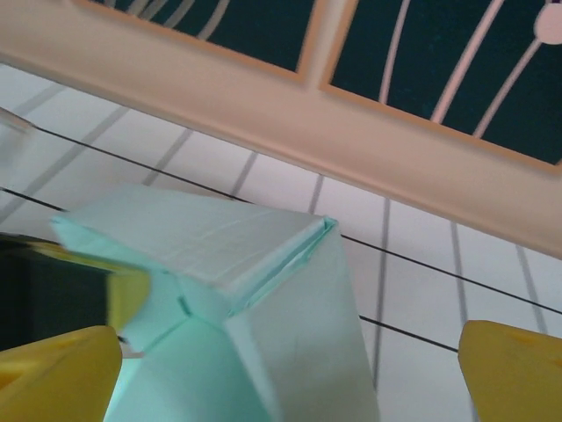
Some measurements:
Could you tell me how far to the left or right the paper box near column 250, row 277 is from the fingers (centimetres)? Reply in plain English.
Answer:
In the left-right direction, the paper box near column 250, row 277 is displaced from the claw by 1 cm to the left.
How far must you still advance to be level with the paper box near column 250, row 277 (centimetres)? Reply in plain English.
Answer:
The paper box near column 250, row 277 lies ahead of the gripper tips, along the gripper axis, by 1 cm.
